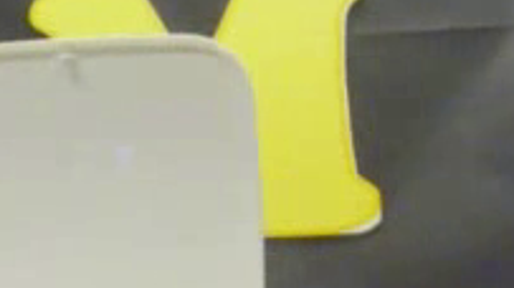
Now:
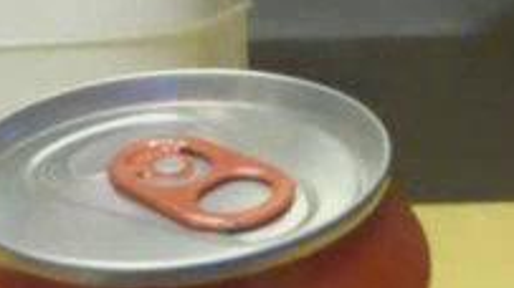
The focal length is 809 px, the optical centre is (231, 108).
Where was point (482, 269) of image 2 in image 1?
out of view
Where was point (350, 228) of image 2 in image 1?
out of view
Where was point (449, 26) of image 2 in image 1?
out of view
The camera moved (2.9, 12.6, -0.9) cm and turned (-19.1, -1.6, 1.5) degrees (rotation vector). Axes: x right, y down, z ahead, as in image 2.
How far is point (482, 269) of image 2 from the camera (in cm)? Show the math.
In image 1: out of view, so can't triangulate
Depth by eye: about 59.7 cm
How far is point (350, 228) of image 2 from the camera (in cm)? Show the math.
In image 1: out of view, so can't triangulate
Depth by eye: about 8.9 cm
